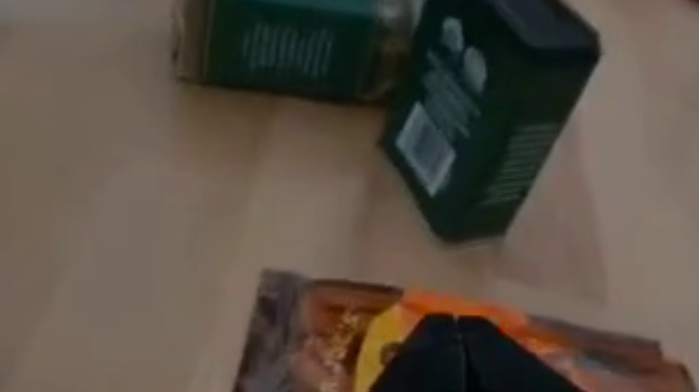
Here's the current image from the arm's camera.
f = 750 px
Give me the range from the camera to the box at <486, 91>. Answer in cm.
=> 22.8 centimeters or so.
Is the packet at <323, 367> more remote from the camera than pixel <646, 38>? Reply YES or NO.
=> NO
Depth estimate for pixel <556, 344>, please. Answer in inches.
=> Looks like 8.4 inches.
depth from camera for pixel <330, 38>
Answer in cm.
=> I'd say 28.2 centimeters.
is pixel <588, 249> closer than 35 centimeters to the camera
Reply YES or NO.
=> YES
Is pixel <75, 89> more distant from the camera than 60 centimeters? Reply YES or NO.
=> NO
